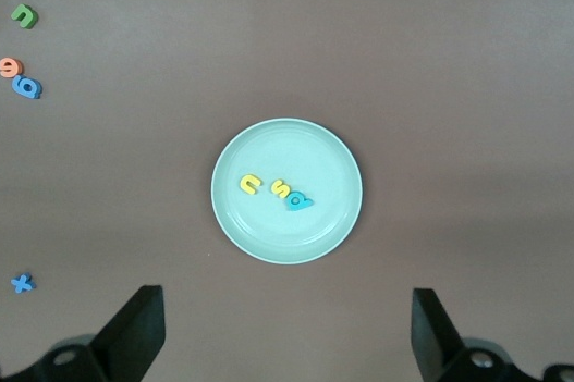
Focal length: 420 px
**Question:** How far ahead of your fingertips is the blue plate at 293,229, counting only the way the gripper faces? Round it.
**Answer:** It's 16 in.

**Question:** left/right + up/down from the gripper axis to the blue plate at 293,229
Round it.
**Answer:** Shift 1 in to the left and 4 in down.

